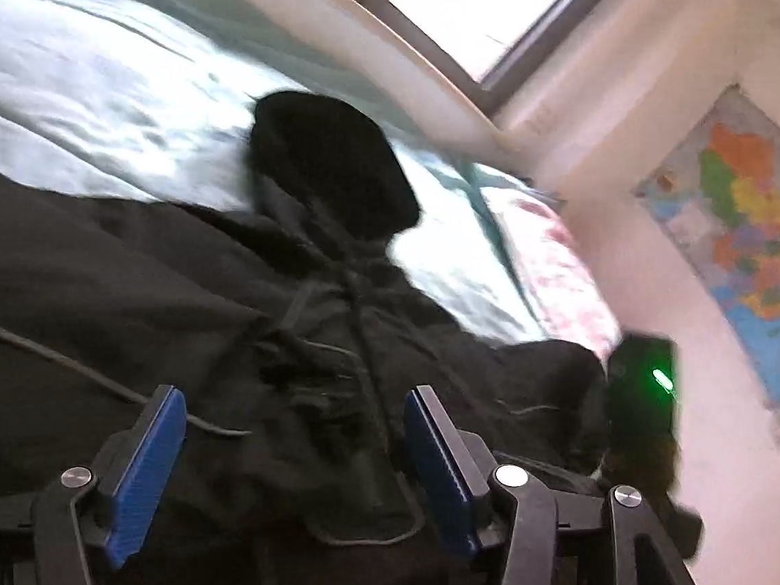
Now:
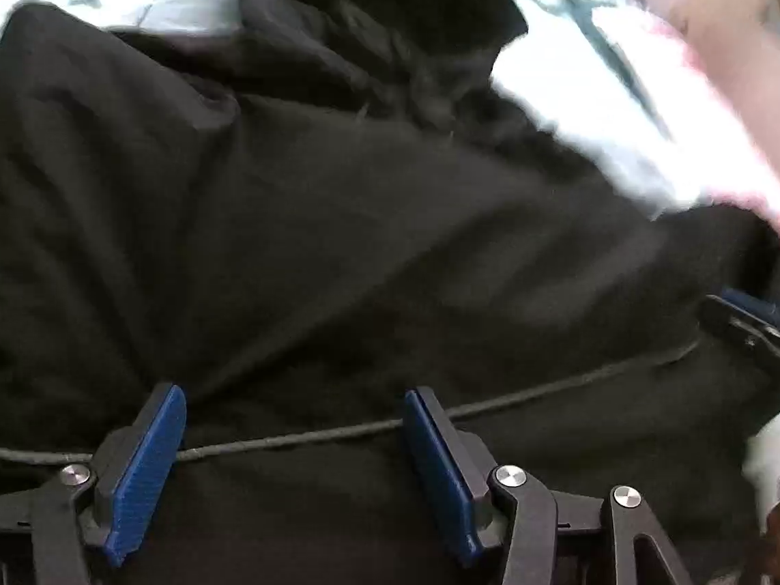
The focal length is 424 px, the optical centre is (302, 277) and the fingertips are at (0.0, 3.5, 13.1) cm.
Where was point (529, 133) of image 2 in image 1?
[404, 291]
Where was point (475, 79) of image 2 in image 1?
[377, 256]
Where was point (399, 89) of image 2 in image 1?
[337, 263]
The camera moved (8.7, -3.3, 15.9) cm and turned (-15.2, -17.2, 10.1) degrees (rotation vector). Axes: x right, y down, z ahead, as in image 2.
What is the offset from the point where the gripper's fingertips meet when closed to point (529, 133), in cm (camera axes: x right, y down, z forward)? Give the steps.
In image 1: (404, 291)
Lens distortion: too large to triangulate
Estimated depth ≈ 25.7 cm
Right of the camera ≈ 16.1 cm
Down from the camera ≈ -10.2 cm
From the fingertips = (right, down, depth) - fingertips = (16.1, -10.2, 25.7) - (0.0, 3.5, 13.1) = (16.1, -13.7, 12.6) cm
Between the fingers? no
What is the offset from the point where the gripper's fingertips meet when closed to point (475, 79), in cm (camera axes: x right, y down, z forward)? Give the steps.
In image 1: (377, 256)
Lens distortion: too large to triangulate
Estimated depth ≈ 25.9 cm
Right of the camera ≈ 12.3 cm
Down from the camera ≈ -14.0 cm
From the fingertips = (right, down, depth) - fingertips = (12.3, -14.0, 25.9) - (0.0, 3.5, 13.1) = (12.3, -17.5, 12.8) cm
Between the fingers? no
